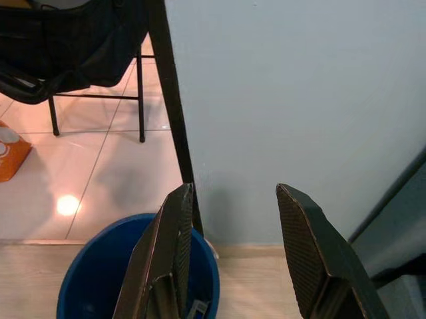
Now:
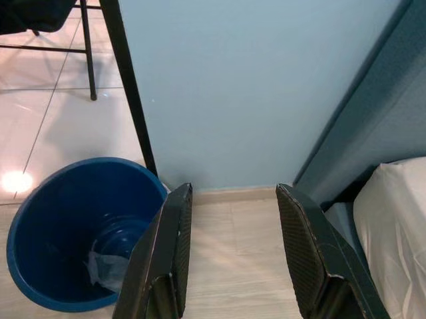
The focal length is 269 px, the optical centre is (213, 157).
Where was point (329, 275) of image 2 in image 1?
on the gripper
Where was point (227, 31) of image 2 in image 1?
[283, 103]
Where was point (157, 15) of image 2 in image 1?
[212, 91]
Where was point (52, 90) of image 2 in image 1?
[106, 132]
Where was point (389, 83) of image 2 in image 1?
out of view
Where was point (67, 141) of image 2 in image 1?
[116, 183]
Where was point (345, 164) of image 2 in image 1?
[418, 237]
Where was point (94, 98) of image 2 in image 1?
[143, 140]
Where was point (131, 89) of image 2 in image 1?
[182, 153]
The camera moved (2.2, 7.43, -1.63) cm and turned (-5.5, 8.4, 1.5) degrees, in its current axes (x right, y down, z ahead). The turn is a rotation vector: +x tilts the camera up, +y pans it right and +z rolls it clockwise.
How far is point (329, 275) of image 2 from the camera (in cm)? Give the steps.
In image 1: it moves with the camera, so can't triangulate
Estimated depth ≈ 6.5 cm
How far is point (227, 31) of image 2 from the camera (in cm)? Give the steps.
In image 1: (283, 103)
Lens distortion: small
With the camera's turn undone = (283, 103) rotated by (5.5, -8.4, -1.5) degrees = (242, 76)
Shift in y = 76 - 31 = 45 px
Pixels from centre = 76 - 157 = -81 px
Depth = (focal length * move down - pixels from centre * move ahead) / shift = (269 * 7.43 - (-81) * (-1.63)) / 45 = (1998.67 - 132.03) / 45 = 1866.64 / 45 = 41.5 cm
